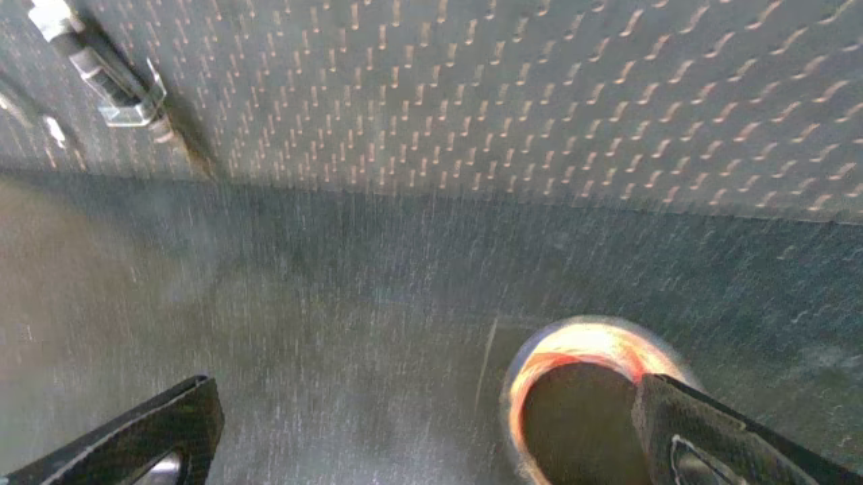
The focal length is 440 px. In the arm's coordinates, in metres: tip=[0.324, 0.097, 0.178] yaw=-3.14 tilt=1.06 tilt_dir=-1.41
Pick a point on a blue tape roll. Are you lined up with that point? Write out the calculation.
Blue tape roll: pixel (588, 392)
Spot straight below the gripper: (509, 461)
Offset right in the picture ≈ 0.046 m
Offset up in the picture ≈ 0.035 m
Picture right, in the arm's axes = (cos(yaw), sin(yaw)) = (cos(-3.14), sin(-3.14)) = (-1.000, -0.002)
Picture up, in the arm's axes = (-sin(yaw), cos(yaw)) = (0.002, -1.000)
Move = offset right × picture right + offset up × picture up = 0.046 × (-1.000, -0.002) + 0.035 × (0.002, -1.000) = (-0.046, -0.035) m
New position = tip + move = (0.324, 0.097) + (-0.046, -0.035) = (0.278, 0.062) m
Distance to move = √((-0.046)² + (-0.035)²) = 0.058 m
Lined up (within 0.02 m)? 0.058 ≥ 0.02, so no
